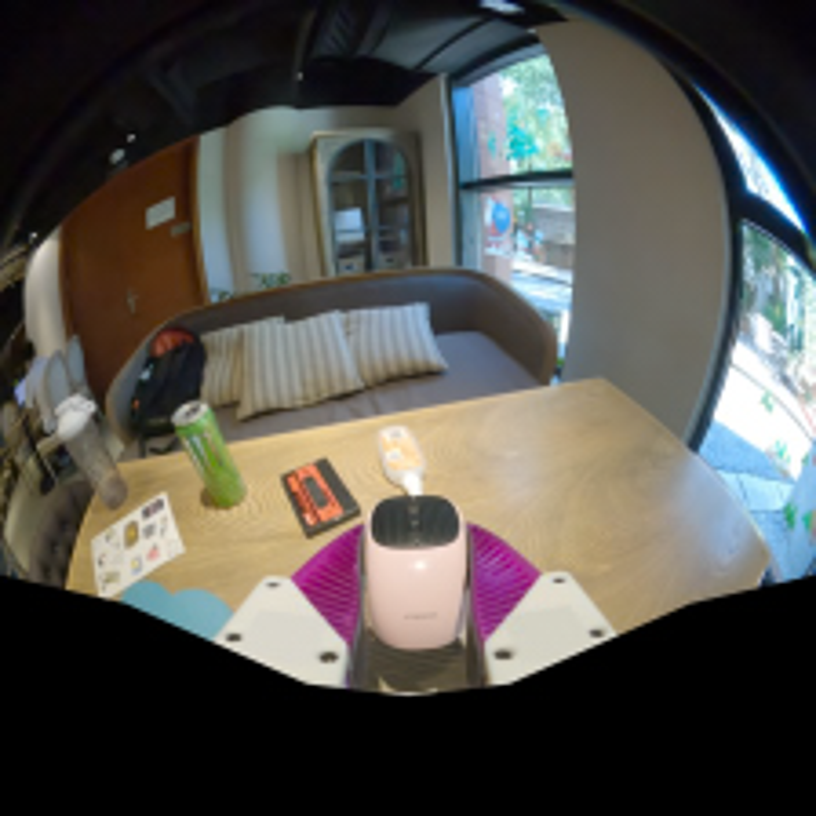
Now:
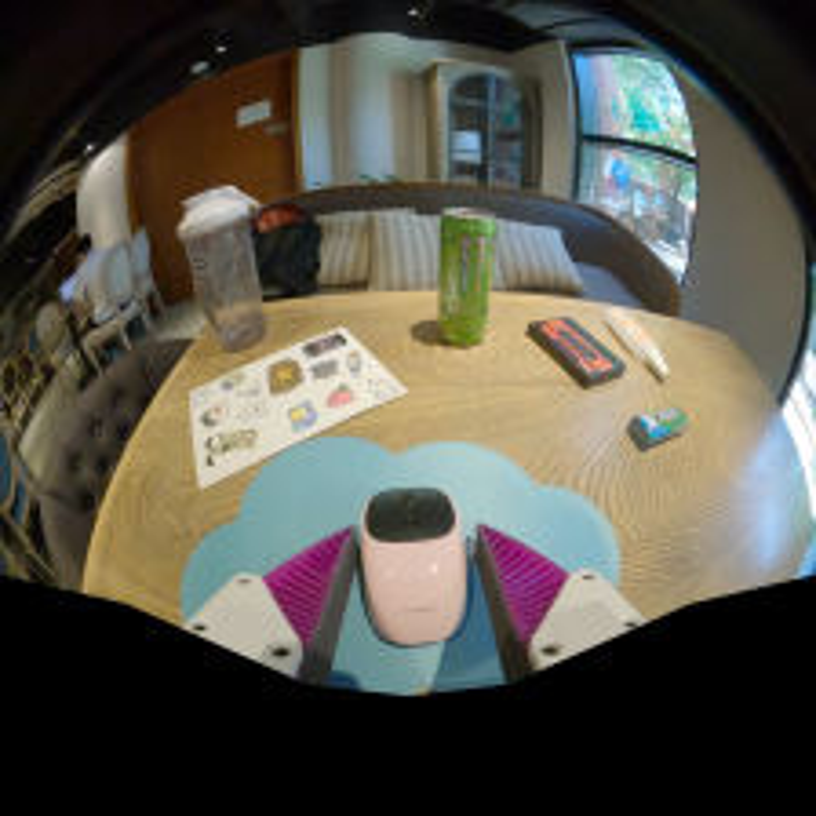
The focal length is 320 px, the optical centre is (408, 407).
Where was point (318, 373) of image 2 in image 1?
[146, 533]
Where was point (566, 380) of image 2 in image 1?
[296, 531]
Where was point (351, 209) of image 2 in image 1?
[229, 324]
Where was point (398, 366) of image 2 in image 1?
[185, 528]
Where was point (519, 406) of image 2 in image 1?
[246, 562]
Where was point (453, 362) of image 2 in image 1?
[216, 523]
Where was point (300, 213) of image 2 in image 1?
[188, 333]
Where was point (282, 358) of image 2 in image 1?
[132, 519]
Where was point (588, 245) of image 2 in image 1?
[459, 311]
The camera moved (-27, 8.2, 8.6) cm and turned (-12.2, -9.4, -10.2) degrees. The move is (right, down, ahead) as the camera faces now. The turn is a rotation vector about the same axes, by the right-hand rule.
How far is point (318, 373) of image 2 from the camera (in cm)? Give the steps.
Match in image 1: (146, 533)
Lens distortion: too large to triangulate
Estimated depth ≈ 33.3 cm
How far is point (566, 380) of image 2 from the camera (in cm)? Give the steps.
Match in image 1: (296, 531)
Lens distortion: too large to triangulate
Estimated depth ≈ 31.8 cm
